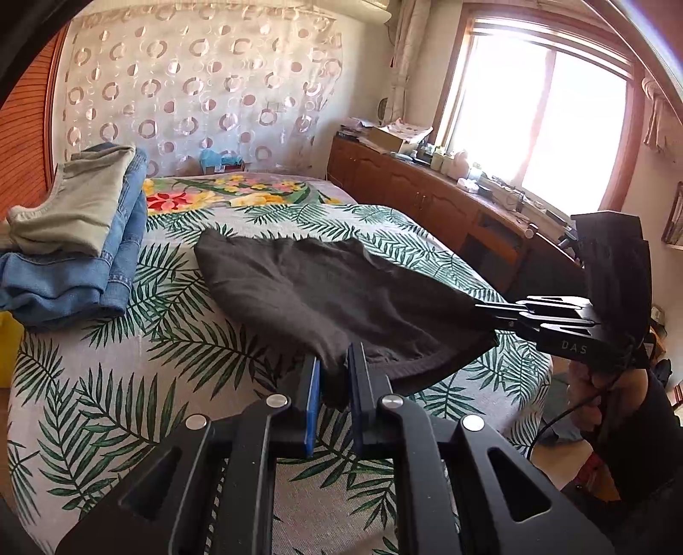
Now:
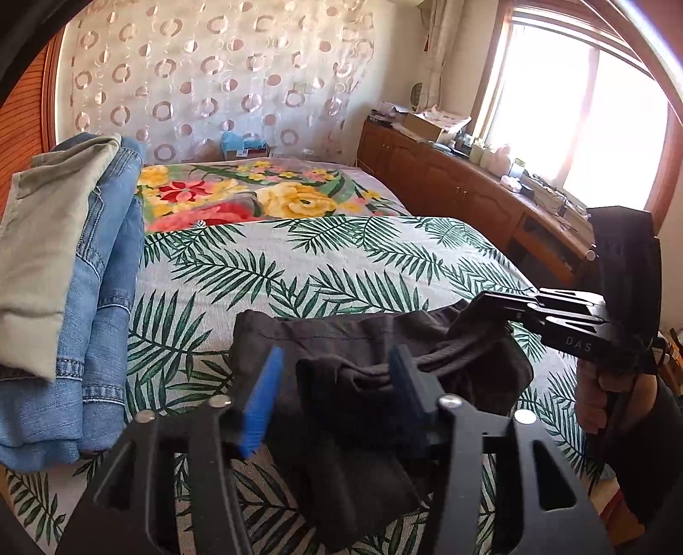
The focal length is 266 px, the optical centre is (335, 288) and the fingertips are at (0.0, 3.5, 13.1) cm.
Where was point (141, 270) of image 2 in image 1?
[145, 233]
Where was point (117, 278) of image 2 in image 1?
[133, 229]
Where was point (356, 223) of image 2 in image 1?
[294, 208]
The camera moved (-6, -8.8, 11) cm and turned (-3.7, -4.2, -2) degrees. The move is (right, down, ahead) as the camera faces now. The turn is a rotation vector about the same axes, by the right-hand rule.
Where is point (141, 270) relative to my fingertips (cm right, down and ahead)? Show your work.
Match in image 1: (145, 233)
Lens distortion: too large to triangulate
Estimated depth ≈ 20.2 cm
Right of the camera ≈ -18.3 cm
Down from the camera ≈ -1.6 cm
Offset = (right, down, depth) − fingertips = (-18.3, -1.6, 20.2) − (0.0, 3.5, 13.1) = (-18.3, -5.1, 7.1) cm
Between the fingers? no
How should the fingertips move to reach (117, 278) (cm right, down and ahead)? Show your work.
Match in image 1: (133, 229)
Lens distortion: too large to triangulate
Estimated depth ≈ 14.7 cm
Right of the camera ≈ -16.1 cm
Down from the camera ≈ -0.7 cm
Offset = (right, down, depth) − fingertips = (-16.1, -0.7, 14.7) − (0.0, 3.5, 13.1) = (-16.1, -4.2, 1.6) cm
Between the fingers? no
